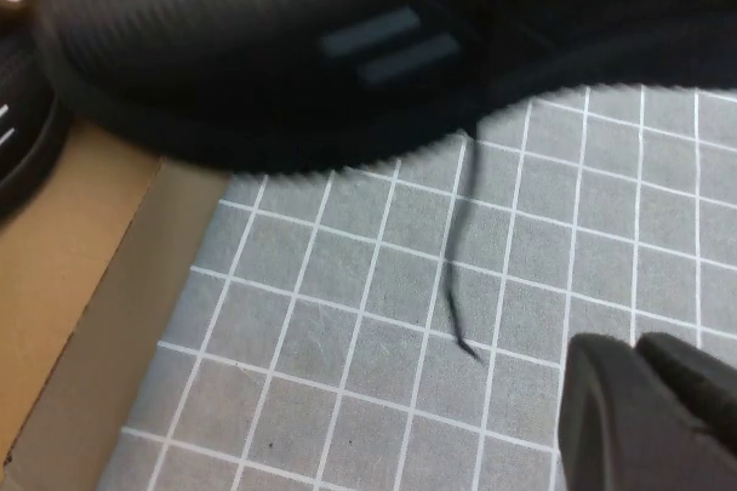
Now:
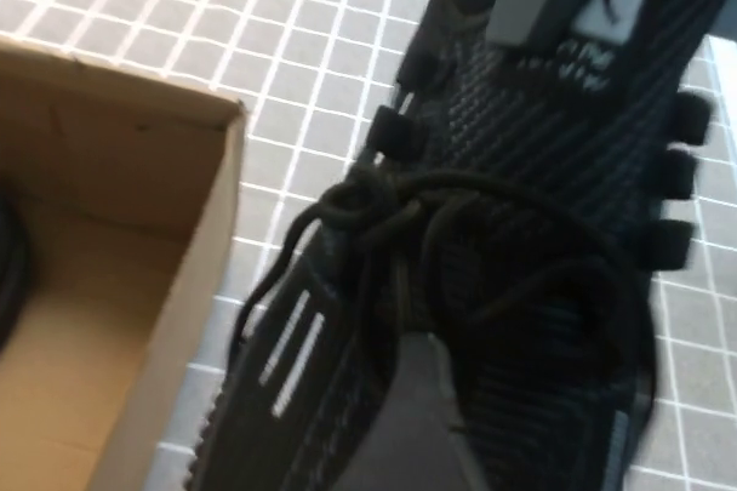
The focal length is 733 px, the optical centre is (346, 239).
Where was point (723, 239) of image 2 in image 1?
out of view
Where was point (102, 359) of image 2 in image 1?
[135, 191]
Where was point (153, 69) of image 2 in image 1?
out of view
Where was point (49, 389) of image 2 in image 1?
[86, 215]
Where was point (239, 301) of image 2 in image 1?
hidden
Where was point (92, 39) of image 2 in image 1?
out of view
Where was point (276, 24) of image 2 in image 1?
out of view
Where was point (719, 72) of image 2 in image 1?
out of view
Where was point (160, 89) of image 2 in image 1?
out of view
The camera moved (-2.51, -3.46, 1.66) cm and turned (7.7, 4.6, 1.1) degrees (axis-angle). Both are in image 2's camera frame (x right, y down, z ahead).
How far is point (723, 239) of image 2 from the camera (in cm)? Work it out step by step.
Match in image 1: out of view, so can't triangulate
Depth ≈ 55.4 cm
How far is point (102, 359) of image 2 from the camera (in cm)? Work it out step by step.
Match in image 1: (135, 191)
Lens distortion: small
With the camera's turn undone = (135, 191) rotated by (-7.7, -4.6, -1.1) degrees = (69, 294)
Parallax in y = 294 - 359 = -65 px
Pixels from centre = 294 - 239 = 55 px
Depth = (focal length · move down - pixels from centre · move ahead) / parallax = (733 · (-3.46) - 55 · 1.66) / (-65) = (-2536.18 - 91.3) / (-65) = -2627.48 / (-65) = 40.4 cm
